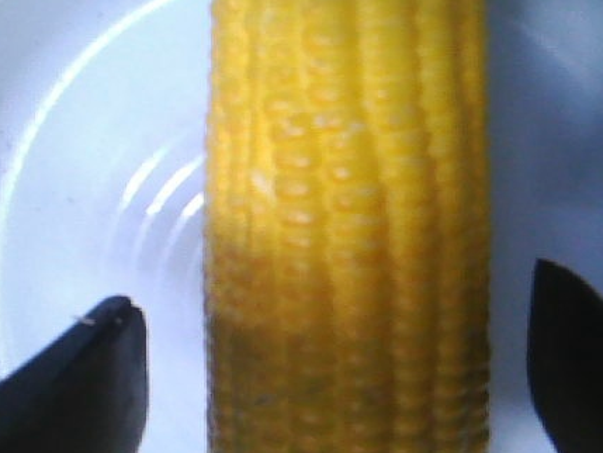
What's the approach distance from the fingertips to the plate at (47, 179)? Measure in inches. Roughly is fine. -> About 2 inches along the axis.
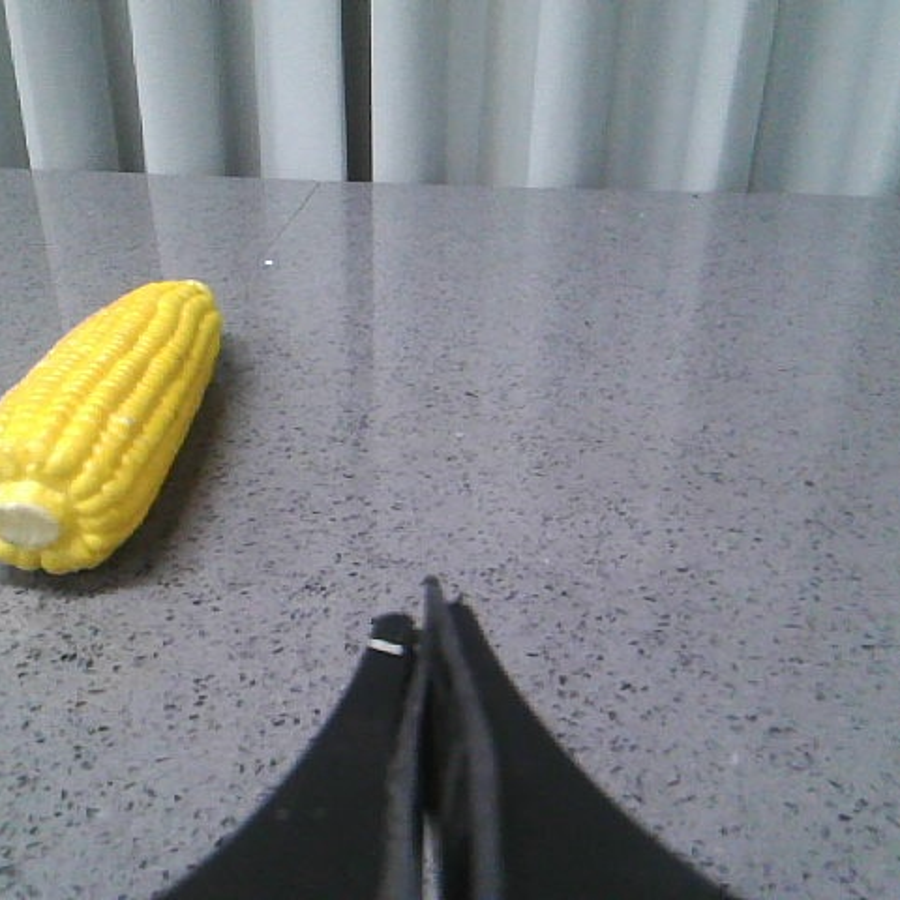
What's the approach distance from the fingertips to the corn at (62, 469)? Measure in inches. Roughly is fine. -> About 5 inches along the axis.
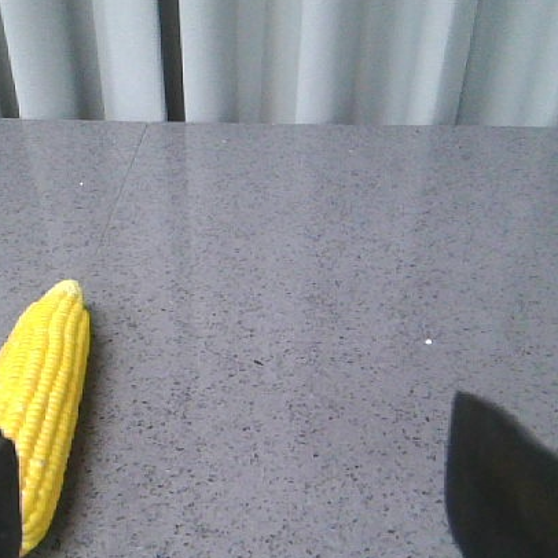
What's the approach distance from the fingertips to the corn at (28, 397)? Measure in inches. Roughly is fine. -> About 7 inches along the axis.
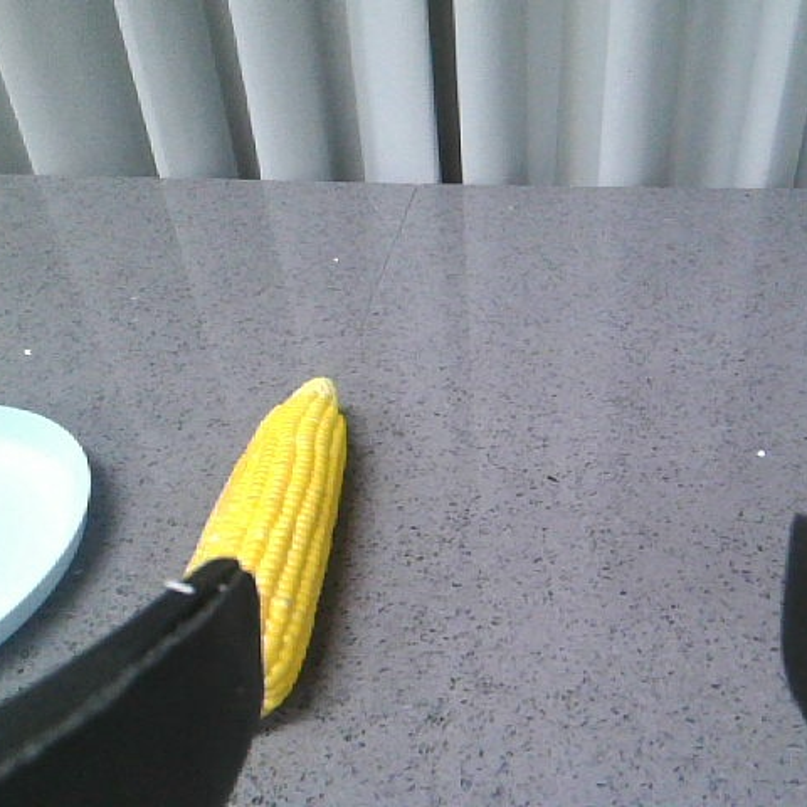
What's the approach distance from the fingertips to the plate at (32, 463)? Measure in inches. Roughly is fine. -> About 10 inches along the axis.
